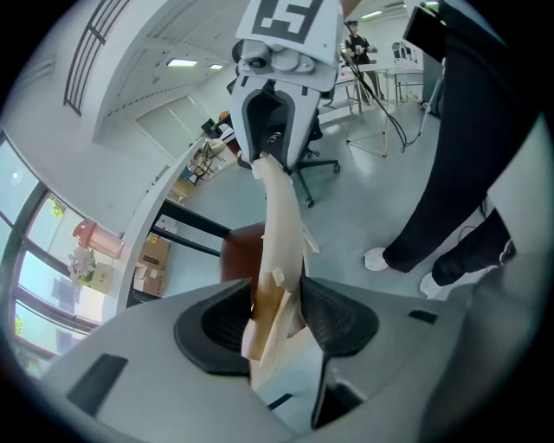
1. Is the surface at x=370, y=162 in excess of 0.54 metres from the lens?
yes
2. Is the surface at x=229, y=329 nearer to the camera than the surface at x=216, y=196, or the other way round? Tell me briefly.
The surface at x=229, y=329, by the look of it.
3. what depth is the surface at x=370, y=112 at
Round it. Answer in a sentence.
I'd estimate 1.2 metres.
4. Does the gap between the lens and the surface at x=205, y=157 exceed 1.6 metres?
yes
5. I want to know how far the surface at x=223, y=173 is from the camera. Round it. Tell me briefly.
Somewhere near 2.2 metres.
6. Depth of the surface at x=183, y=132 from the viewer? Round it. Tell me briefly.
Roughly 3.3 metres from the viewpoint.
